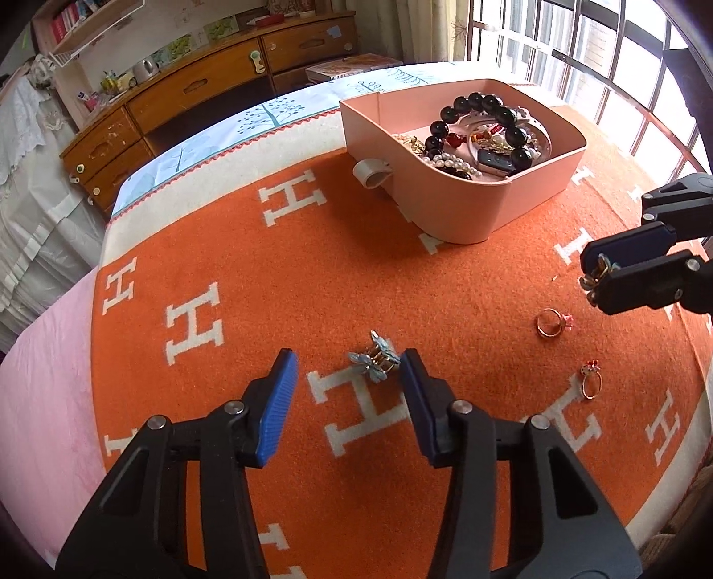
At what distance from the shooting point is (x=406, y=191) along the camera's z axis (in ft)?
0.51

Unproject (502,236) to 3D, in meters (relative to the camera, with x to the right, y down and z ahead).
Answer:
(0.098, -0.028, 0.155)

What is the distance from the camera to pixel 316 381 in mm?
128

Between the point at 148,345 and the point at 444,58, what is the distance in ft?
2.51

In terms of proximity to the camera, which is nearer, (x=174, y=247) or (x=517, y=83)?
(x=174, y=247)

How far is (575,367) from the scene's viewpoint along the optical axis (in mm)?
108

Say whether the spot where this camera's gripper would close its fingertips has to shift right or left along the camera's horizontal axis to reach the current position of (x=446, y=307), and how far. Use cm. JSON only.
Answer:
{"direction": "right", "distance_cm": 5.1}

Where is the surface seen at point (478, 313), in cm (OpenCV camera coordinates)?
(6.9, 1.8, 13.4)

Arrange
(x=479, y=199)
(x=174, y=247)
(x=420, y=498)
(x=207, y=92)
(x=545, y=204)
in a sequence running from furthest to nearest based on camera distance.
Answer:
(x=207, y=92) → (x=174, y=247) → (x=545, y=204) → (x=479, y=199) → (x=420, y=498)

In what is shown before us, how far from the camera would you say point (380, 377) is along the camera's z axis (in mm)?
121

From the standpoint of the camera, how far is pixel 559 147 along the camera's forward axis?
0.17 metres

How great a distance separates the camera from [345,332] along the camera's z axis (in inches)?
5.46

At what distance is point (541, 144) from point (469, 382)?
0.17 m

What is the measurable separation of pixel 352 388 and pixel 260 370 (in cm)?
4.9

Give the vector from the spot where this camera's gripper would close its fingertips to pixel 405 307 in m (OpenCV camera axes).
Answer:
(0.029, -0.020, 0.010)

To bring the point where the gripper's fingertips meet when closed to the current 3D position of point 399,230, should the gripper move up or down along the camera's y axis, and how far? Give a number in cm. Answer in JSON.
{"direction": "up", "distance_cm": 6.5}

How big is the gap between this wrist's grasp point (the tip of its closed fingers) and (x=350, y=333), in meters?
0.01

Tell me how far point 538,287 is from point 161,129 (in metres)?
1.10

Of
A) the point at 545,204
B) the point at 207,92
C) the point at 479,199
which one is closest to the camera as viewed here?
the point at 479,199

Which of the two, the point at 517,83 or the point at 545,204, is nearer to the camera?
the point at 545,204

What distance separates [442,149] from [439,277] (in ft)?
0.36

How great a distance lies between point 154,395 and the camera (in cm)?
13.0

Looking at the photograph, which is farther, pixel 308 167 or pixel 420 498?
pixel 308 167

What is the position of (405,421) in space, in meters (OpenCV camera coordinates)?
(0.026, 0.066, 0.113)

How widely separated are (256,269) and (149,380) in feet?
0.35

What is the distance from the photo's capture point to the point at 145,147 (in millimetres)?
692

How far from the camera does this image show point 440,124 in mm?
182
